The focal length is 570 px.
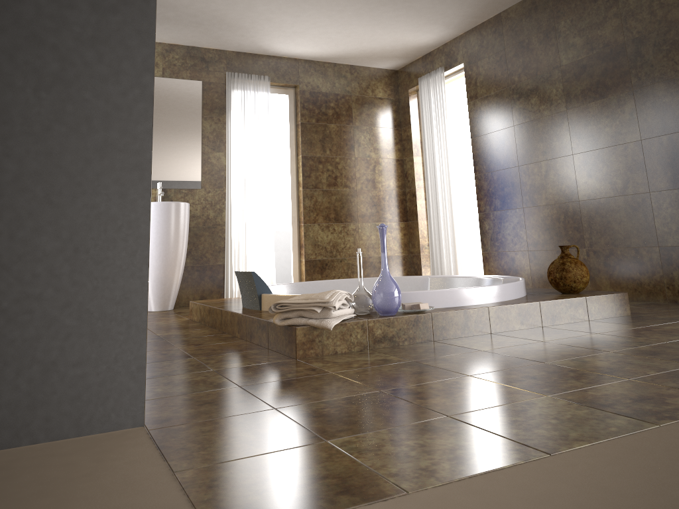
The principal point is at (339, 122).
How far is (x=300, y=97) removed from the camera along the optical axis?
20.2 feet

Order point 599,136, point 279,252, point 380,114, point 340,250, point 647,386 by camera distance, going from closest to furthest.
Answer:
point 647,386, point 599,136, point 340,250, point 380,114, point 279,252

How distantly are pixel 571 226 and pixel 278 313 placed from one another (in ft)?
9.27

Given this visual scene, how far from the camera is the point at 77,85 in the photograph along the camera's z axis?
1575mm

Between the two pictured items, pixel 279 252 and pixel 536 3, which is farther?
pixel 279 252

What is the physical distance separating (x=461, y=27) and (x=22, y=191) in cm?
471

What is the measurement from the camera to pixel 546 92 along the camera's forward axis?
4.71 meters

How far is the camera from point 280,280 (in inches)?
326

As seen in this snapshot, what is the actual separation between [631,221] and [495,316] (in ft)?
5.70

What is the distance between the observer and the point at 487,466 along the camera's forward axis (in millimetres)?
1088

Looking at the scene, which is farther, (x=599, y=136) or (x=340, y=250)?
(x=340, y=250)

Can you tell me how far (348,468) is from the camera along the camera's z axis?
1113 mm

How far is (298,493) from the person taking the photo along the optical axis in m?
1.01

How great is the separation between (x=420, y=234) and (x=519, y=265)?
4.94 feet

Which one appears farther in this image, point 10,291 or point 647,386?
point 647,386

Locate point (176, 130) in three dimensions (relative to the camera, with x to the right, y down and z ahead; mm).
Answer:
(-1559, 72, 5489)

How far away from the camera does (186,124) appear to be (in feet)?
18.2

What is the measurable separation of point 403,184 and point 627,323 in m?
3.72

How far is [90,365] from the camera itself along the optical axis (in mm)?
1443

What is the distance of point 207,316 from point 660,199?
3026mm

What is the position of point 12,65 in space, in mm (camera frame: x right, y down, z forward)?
(-864, -152, 1516)

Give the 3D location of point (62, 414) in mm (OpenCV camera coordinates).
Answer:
(-674, 711, 1395)

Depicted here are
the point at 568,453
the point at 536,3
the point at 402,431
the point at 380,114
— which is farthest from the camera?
the point at 380,114
